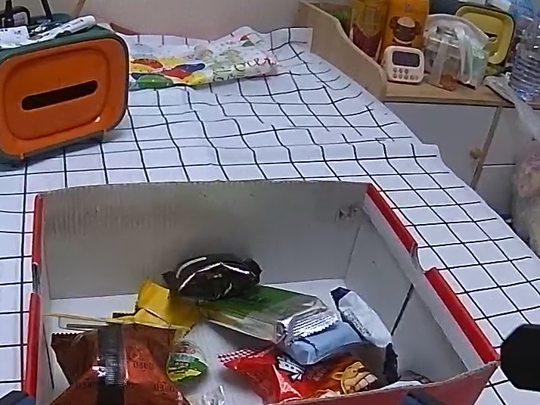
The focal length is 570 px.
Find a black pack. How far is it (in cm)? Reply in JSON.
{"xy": [218, 275], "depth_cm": 45.0}
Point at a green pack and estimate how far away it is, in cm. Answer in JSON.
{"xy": [263, 309], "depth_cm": 42.0}
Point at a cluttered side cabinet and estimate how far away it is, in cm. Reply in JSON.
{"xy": [452, 37], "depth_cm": 92.7}
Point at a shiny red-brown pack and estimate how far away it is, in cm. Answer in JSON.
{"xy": [123, 370], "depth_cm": 31.0}
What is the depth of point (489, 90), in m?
1.01
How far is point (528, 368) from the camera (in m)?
0.15
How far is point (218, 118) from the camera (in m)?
0.80
